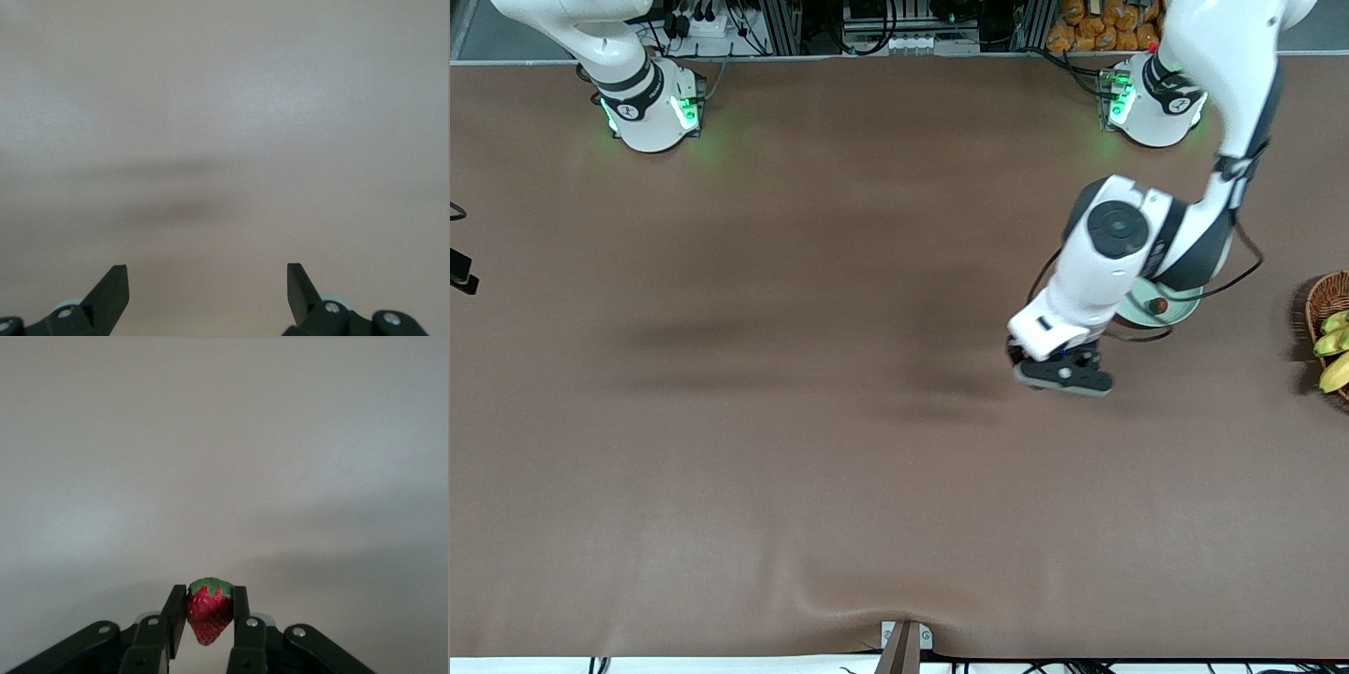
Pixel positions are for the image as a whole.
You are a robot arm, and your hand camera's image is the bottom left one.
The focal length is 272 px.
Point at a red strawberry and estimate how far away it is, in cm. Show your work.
Location: (208, 611)
Edge pixels: (210, 577), (210, 644)
Size in the image = 644 − 577 = 67 px
Actual size ≈ 3.7 cm
Distance = focal length × actual size ÷ size in the image = 272 × 3.7 ÷ 67 = 15.0 cm
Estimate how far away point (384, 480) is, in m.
0.286
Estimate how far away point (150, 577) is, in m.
0.281
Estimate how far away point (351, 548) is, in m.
0.283
